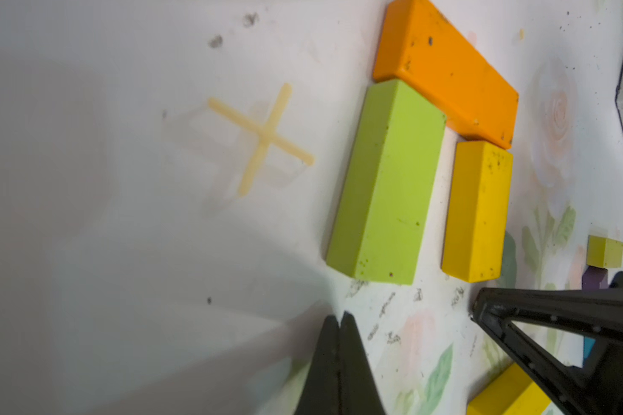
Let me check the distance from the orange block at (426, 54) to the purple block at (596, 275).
approx. 324 millimetres
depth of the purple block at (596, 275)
approx. 287 millimetres
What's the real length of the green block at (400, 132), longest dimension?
approx. 60 millimetres
